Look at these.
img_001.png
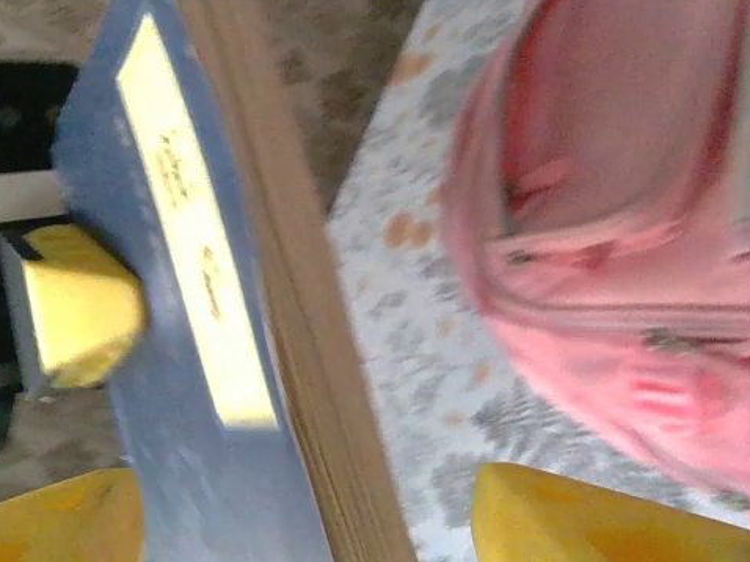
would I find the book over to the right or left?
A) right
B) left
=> B)
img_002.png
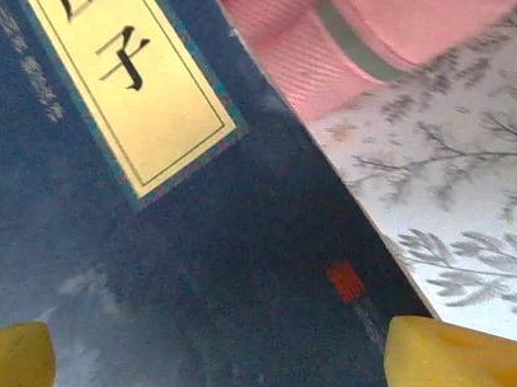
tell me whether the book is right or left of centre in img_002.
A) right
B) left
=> B)
